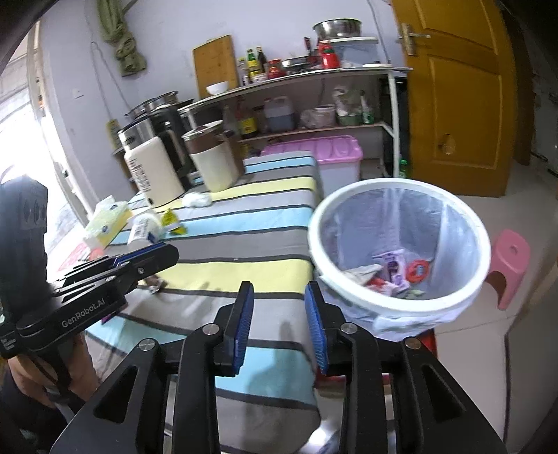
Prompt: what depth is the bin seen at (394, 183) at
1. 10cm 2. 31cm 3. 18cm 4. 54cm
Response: 2. 31cm

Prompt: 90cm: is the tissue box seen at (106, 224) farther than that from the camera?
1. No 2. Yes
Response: 1. No

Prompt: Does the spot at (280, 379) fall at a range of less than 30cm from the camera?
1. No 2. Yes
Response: 2. Yes

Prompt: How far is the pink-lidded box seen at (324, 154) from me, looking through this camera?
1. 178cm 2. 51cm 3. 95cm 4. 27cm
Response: 3. 95cm

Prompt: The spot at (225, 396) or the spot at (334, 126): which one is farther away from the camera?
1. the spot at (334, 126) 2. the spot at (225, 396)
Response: 1. the spot at (334, 126)

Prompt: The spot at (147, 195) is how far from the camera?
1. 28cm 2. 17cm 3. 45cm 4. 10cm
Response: 3. 45cm

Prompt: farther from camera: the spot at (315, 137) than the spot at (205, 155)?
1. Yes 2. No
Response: 1. Yes

